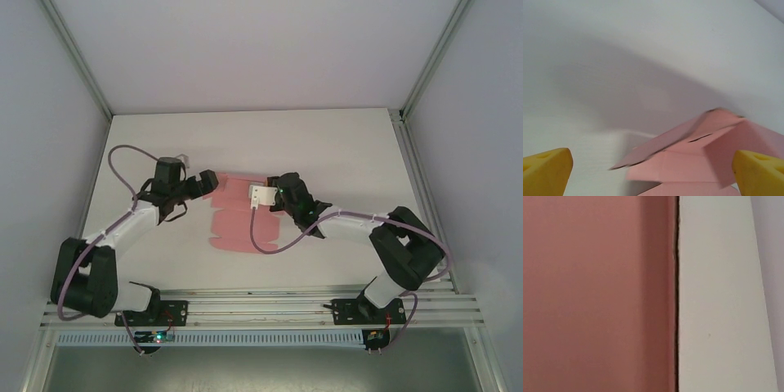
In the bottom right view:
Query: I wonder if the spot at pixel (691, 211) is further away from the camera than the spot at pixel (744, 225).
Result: no
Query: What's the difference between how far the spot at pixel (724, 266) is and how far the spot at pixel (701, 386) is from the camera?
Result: The distance from the camera to the spot at pixel (724, 266) exceeds that to the spot at pixel (701, 386) by 2.9 inches.
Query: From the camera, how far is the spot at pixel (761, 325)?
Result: In this image, the depth of the spot at pixel (761, 325) is roughly 17.6 inches.
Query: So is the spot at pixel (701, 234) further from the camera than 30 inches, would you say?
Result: no
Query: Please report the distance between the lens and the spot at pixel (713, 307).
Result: The range from the camera to the spot at pixel (713, 307) is 14.0 inches.
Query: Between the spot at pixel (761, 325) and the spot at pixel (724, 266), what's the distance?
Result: The straight-line distance between the spot at pixel (761, 325) and the spot at pixel (724, 266) is 4.4 inches.
